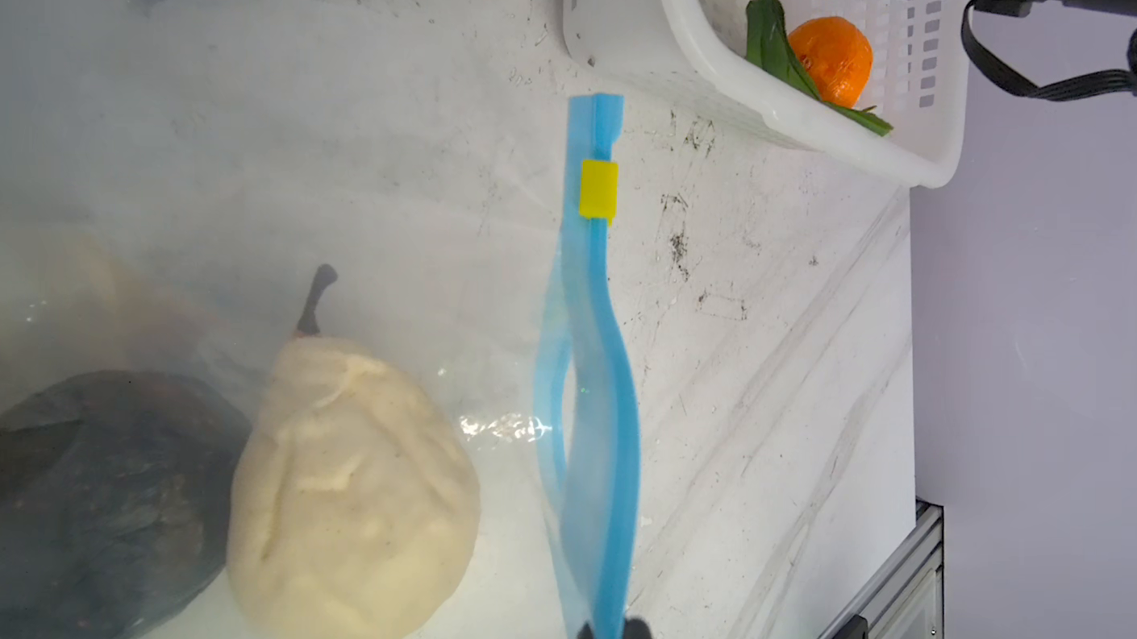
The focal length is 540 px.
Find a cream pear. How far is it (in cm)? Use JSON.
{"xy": [351, 507], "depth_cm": 13.9}
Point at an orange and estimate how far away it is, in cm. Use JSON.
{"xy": [830, 56], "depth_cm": 32.1}
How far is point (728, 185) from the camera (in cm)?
35.2
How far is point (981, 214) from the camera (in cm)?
55.3
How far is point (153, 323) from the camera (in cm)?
16.9
